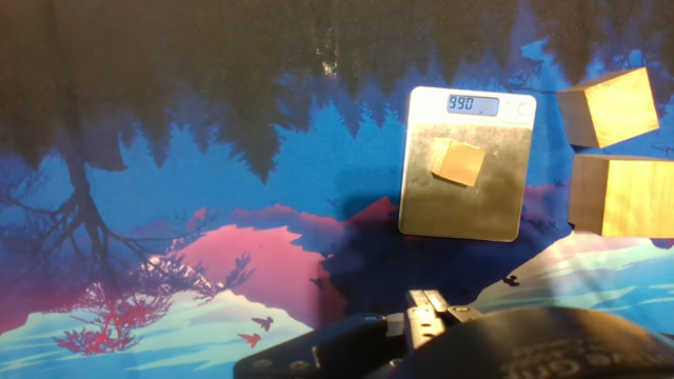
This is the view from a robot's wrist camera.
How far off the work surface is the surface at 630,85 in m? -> approx. 0.050 metres
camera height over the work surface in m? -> approx. 0.416 metres
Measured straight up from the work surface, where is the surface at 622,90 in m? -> approx. 0.050 metres
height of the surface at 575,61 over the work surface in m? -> approx. 0.000 metres
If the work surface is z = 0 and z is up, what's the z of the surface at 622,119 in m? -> approx. 0.050 metres
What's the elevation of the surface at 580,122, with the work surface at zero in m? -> approx. 0.030 metres
